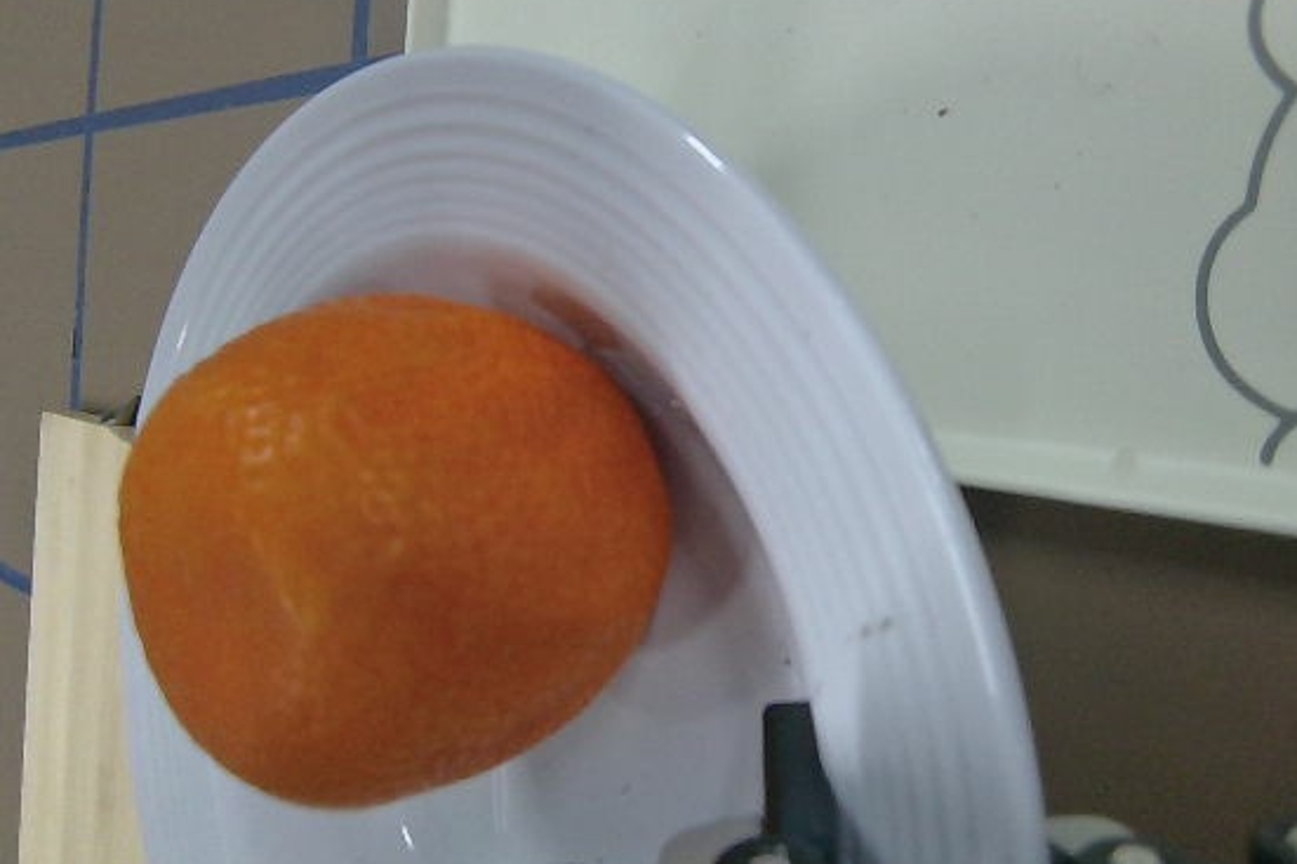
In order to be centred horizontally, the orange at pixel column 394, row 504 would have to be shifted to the right.
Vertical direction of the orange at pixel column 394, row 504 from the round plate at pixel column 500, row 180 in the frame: down
